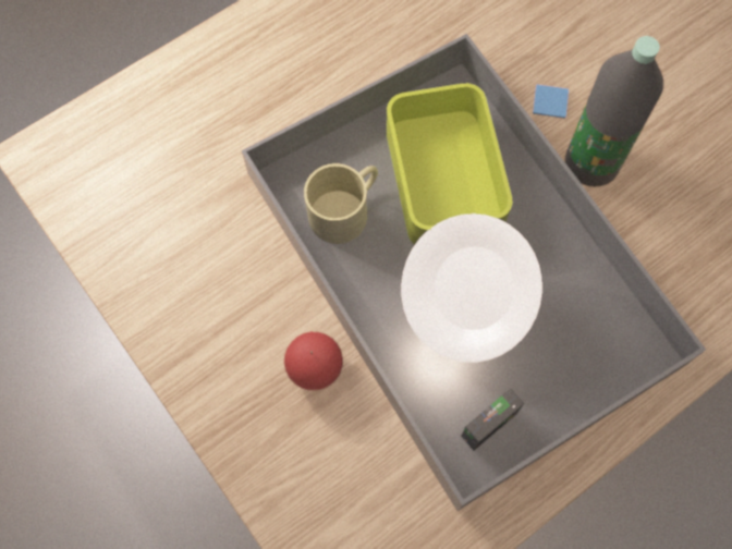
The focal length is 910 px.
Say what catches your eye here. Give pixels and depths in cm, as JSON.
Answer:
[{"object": "box", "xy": [491, 419], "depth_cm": 121.1}, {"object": "tile", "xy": [550, 101], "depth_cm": 145.8}, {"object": "mug", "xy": [338, 200], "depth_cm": 139.9}, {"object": "bin", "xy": [446, 157], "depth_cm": 142.4}]

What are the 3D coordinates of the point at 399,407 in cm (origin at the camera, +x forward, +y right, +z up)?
(123.4, 4.5, -18.1)

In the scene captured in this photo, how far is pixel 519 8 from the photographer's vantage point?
1528 mm

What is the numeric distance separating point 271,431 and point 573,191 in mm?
564

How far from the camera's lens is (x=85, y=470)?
2.183 metres

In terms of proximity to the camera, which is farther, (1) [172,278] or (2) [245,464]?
(1) [172,278]

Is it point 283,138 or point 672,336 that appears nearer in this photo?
point 672,336

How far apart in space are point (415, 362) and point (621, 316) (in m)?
0.312

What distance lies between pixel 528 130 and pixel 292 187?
373 mm

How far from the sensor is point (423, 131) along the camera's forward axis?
1.441 metres

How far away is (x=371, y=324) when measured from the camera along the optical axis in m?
1.333

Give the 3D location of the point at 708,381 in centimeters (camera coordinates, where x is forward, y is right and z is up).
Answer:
(130.0, 49.3, -15.4)

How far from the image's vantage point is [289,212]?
1.397 metres

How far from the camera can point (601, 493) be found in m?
2.148

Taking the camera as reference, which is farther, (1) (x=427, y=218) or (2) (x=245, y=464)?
(1) (x=427, y=218)

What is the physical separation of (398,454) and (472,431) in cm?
12.3

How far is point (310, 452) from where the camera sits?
1.271 m

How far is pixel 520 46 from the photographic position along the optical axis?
4.927 feet
